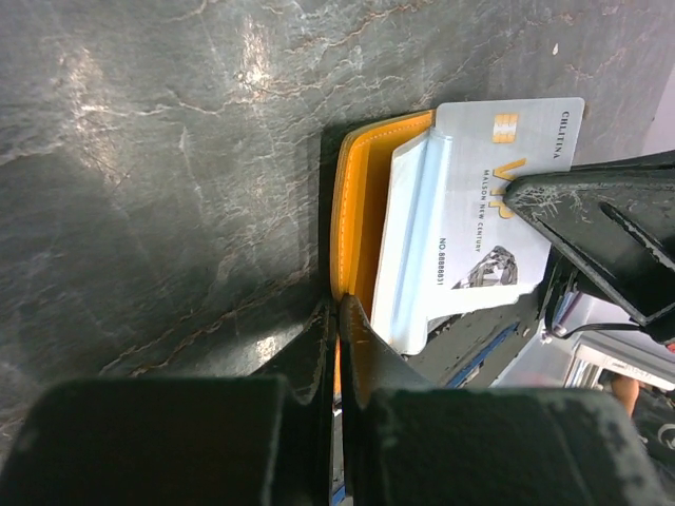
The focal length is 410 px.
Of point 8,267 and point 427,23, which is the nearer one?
point 8,267

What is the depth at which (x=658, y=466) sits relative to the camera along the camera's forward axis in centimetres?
128.8

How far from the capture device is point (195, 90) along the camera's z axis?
9.0 centimetres

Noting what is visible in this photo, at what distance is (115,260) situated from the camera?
9.0cm

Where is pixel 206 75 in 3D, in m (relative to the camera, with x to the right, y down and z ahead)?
(-0.030, -0.040, 0.091)

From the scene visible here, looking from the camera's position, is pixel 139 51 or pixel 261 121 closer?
pixel 139 51

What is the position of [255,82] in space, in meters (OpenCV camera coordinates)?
(-0.021, -0.042, 0.100)

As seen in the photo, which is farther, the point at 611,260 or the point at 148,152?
the point at 611,260

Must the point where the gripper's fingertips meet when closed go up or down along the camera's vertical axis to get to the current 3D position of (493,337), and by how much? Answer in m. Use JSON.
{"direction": "down", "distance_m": 0.048}

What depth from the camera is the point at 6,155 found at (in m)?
0.07

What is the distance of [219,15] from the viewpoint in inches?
3.48

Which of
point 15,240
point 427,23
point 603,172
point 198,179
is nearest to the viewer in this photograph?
point 15,240

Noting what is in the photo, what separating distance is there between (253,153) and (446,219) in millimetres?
98

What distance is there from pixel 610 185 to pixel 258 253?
13.5 cm

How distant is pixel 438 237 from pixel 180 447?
0.507 feet

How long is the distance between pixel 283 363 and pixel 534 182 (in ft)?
0.42

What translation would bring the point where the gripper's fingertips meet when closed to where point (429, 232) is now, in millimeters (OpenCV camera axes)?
(36, -28, 15)

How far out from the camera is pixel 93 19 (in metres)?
0.07

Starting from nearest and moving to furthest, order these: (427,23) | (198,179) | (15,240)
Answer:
(15,240) → (198,179) → (427,23)

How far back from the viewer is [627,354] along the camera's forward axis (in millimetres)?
724

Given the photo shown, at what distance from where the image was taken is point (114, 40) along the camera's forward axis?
0.08 meters

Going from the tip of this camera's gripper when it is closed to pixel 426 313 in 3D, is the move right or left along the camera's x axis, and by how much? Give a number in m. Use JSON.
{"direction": "right", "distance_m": 0.037}

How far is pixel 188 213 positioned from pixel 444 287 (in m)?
0.13

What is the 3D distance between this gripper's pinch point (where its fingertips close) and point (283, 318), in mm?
21

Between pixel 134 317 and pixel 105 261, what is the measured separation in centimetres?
1.7

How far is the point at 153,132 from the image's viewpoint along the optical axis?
87 mm

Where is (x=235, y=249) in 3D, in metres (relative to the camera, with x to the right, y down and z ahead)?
(-0.030, -0.001, 0.113)
